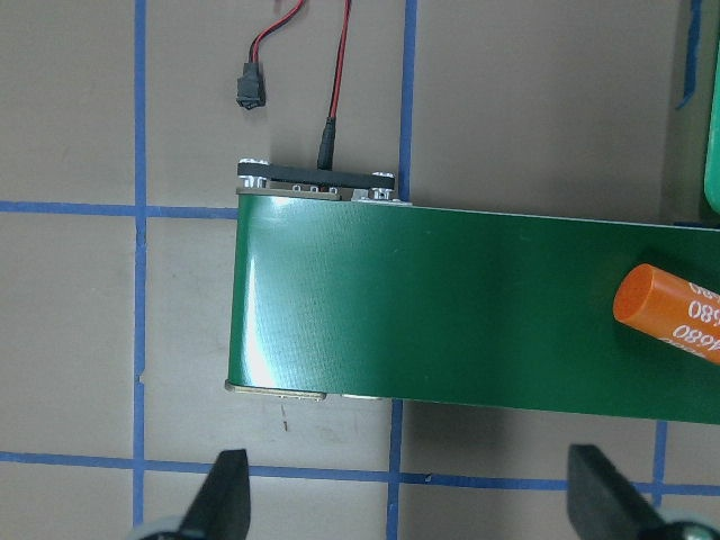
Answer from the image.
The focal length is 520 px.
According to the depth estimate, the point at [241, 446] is 485 mm from the camera.
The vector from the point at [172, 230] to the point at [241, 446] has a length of 209 mm.
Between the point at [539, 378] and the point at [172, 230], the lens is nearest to the point at [539, 378].
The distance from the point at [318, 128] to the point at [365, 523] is 365 mm.
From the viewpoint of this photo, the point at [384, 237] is 396 mm away.
